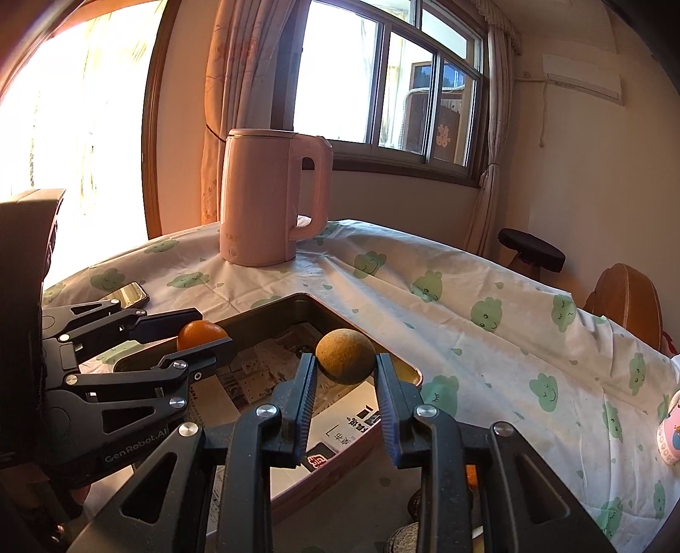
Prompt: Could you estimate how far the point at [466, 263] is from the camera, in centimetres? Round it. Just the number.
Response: 35

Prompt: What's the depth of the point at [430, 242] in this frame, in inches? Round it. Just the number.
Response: 15

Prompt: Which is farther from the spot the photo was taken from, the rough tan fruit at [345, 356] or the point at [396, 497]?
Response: point at [396, 497]

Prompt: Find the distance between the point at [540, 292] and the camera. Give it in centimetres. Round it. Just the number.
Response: 29

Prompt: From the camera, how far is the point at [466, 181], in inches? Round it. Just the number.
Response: 71

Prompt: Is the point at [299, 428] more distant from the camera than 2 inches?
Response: yes

